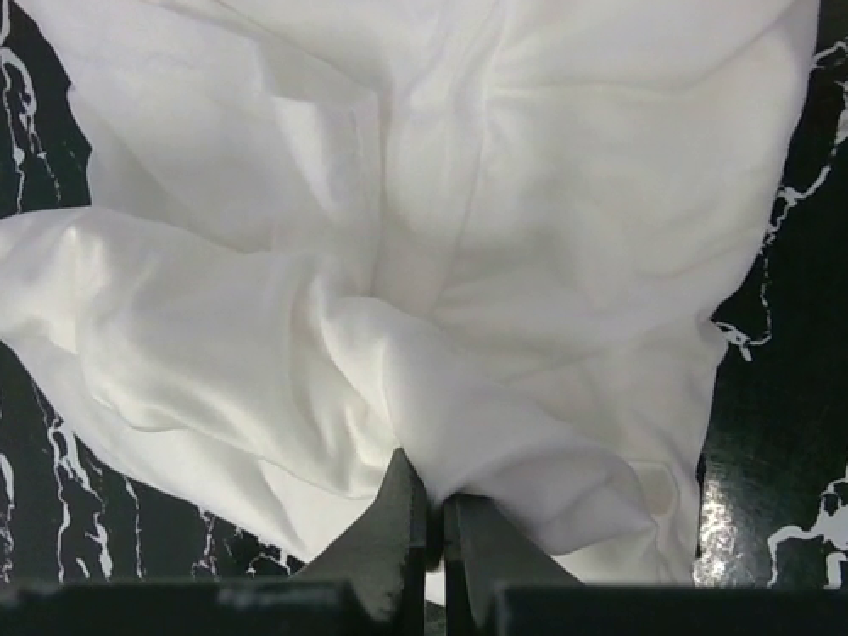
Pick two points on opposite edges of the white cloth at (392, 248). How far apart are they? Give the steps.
True span ≈ 18.9 cm
Opposite edges: (9, 220), (741, 275)
Span in the image = √((741 − 9)² + (275 − 220)²) = 734 px
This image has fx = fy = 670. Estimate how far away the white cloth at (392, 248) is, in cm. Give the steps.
Depth = focal length × true span ÷ span in the image = 670 × 18.9 ÷ 734 = 17.3 cm
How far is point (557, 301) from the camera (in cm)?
17.7
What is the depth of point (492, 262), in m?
0.182
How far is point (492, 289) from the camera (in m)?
0.182
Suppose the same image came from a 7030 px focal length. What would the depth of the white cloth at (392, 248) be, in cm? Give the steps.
Depth = focal length × true span ÷ span in the image = 7030 × 18.9 ÷ 734 = 181.0 cm
